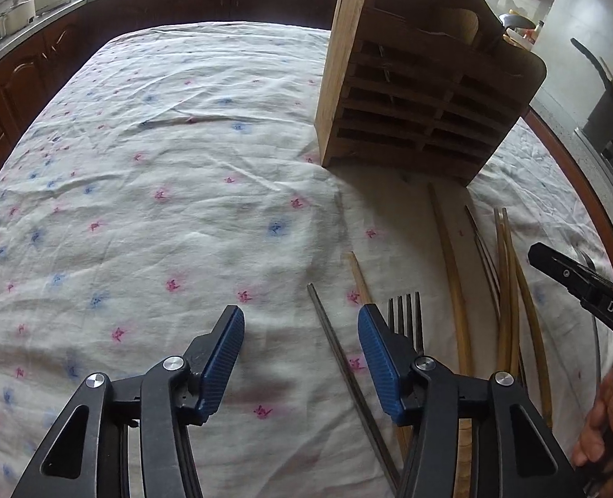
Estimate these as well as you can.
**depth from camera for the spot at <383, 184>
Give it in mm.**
About 195 millimetres

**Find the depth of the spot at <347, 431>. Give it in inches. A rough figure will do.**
About 4 inches

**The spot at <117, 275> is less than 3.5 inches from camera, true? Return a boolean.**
False

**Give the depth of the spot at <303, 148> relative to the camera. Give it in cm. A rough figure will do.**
About 20 centimetres

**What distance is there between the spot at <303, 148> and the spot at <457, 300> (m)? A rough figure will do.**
About 0.15 metres

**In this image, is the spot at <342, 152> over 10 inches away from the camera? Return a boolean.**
False

